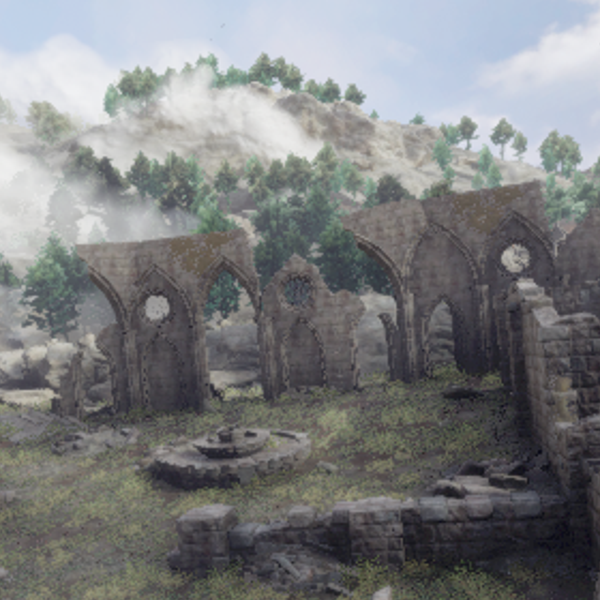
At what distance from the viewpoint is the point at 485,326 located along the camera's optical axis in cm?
3714

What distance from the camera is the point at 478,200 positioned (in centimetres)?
3768

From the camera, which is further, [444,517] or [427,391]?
[427,391]

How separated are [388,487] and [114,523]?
9183 millimetres

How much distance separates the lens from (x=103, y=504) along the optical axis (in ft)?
76.7

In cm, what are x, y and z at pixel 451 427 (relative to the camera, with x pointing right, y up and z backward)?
(571, -499, -2581)

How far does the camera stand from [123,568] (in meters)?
18.5

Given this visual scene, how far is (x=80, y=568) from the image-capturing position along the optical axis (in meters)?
18.8

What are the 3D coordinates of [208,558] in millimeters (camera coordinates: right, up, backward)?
(-2433, -6937, -17453)

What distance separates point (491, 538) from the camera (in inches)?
650

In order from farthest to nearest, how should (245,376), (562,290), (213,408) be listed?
1. (245,376)
2. (213,408)
3. (562,290)

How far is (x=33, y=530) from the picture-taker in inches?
857

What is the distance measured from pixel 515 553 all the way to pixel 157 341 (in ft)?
87.9

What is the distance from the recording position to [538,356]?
21.9 meters

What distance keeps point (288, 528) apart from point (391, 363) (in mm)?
21412

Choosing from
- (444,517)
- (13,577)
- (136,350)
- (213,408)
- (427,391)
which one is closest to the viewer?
(444,517)

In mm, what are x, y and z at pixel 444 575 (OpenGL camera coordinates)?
(3474, -6699, -15926)

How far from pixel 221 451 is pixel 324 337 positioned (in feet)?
46.0

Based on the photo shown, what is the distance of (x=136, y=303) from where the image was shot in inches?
1540

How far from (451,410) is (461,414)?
85 centimetres

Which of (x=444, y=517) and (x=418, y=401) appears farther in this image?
(x=418, y=401)

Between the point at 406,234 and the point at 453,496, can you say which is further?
the point at 406,234

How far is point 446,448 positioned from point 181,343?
18.9 metres
